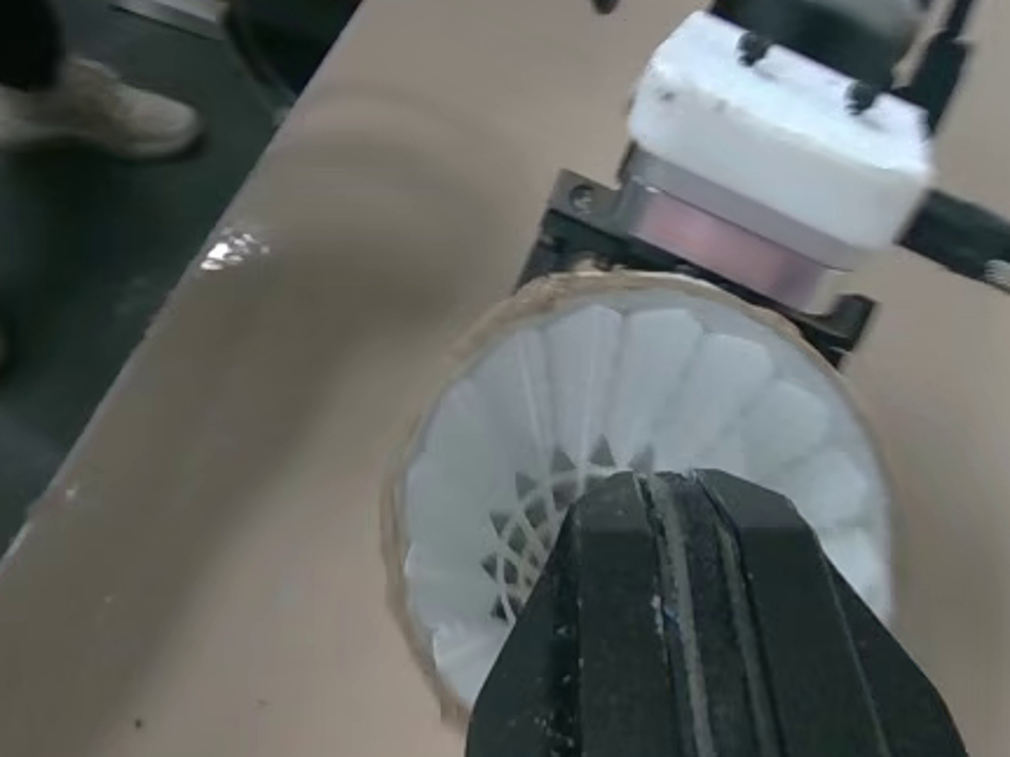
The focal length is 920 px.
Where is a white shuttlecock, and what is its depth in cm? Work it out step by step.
Pixel: (594, 378)
Endpoints: (384, 520), (858, 418)
Span in the image = sqrt((858 - 384)^2 + (520 - 418)^2) = 485 px
True span: about 6.4 cm
Distance = focal length * true span / span in the image = 920 * 6.4 / 485 = 12.1 cm
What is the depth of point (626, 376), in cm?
12.8
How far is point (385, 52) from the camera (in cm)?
36.6
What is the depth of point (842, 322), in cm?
18.0
